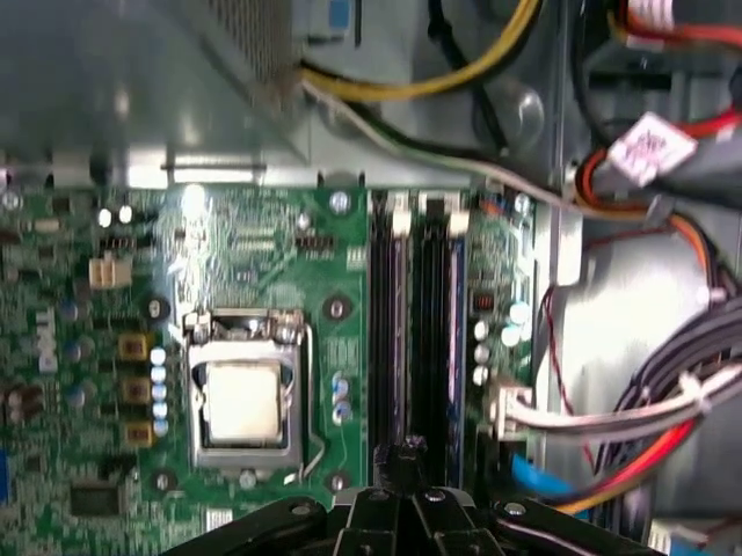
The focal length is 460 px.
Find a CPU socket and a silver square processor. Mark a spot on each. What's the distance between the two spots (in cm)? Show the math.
CPU socket: at (244, 352), depth ≈ 18.6 cm
Silver square processor: at (240, 388), depth ≈ 18.6 cm
Offset across the image ≈ 1.5 cm
Depth offset = 18.6 - 18.6 = 0.0 cm
Straight-line distance = √(offset across the image² + depth offset²) = √(1.5² + 0.0²) = 1.5 cm
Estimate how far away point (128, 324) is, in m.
0.190
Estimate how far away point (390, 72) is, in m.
0.191
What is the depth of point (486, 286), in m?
0.186
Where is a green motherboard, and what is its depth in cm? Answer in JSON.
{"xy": [215, 346], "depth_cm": 18.6}
